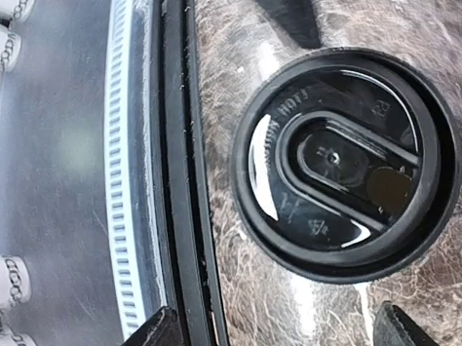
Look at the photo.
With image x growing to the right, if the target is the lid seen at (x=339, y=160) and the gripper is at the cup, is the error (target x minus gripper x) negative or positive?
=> Positive.
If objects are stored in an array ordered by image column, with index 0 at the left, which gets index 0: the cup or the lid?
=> The cup.
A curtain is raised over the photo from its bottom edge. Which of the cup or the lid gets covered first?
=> The cup.
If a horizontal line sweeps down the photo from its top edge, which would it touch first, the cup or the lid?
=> The lid.
